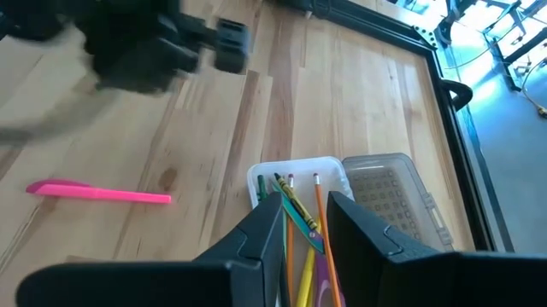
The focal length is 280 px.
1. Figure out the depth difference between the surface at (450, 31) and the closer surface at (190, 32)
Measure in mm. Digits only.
2394
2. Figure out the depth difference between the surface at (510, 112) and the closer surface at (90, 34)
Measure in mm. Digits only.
2156
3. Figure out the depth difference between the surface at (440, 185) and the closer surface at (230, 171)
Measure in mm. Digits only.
109
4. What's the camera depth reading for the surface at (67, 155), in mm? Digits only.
311
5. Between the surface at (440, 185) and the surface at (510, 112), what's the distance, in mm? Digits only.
2596
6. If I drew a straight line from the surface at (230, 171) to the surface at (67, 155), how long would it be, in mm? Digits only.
185
